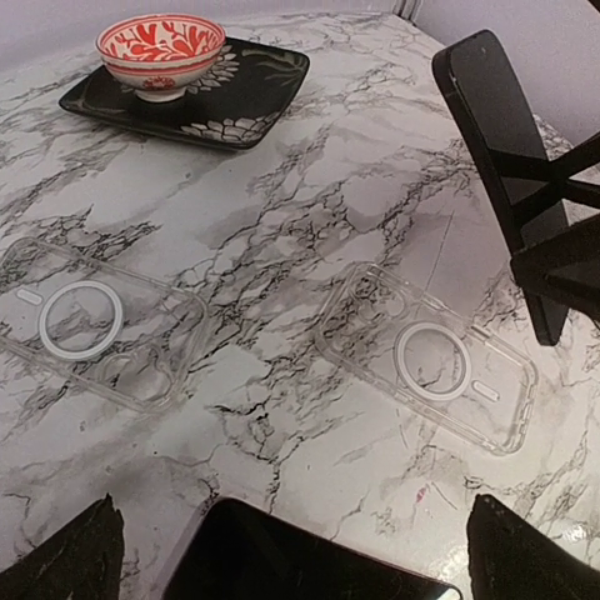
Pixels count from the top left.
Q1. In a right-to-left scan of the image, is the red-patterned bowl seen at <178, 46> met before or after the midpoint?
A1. After.

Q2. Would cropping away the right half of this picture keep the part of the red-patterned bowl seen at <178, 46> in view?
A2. Yes.

